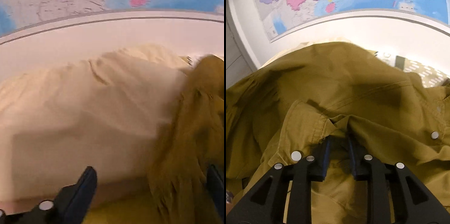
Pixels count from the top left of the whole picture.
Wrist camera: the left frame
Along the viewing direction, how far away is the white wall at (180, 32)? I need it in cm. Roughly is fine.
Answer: 36cm
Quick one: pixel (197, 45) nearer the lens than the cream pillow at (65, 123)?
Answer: no
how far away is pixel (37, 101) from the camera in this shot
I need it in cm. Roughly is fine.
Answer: 26cm
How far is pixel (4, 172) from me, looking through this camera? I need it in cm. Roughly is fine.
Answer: 20cm
